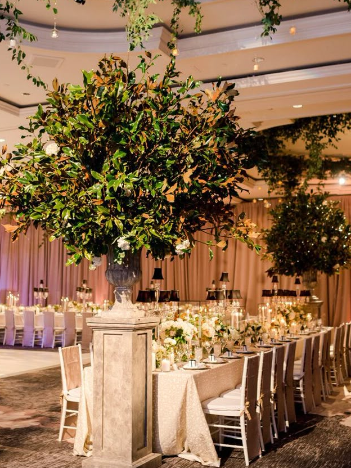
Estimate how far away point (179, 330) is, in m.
5.852
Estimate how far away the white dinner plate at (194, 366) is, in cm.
534.8
